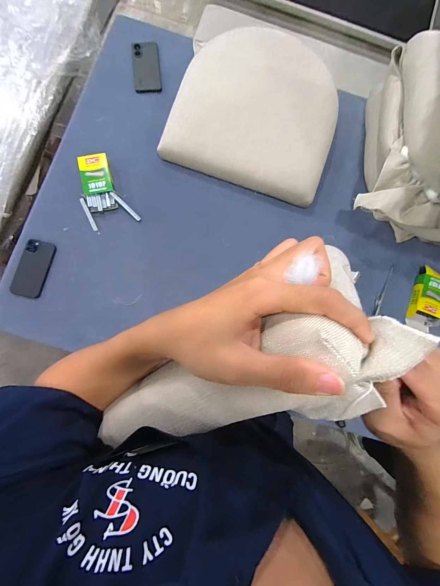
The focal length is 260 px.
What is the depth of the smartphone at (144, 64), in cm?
77.0
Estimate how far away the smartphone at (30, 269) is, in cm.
66.9
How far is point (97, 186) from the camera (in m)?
0.679
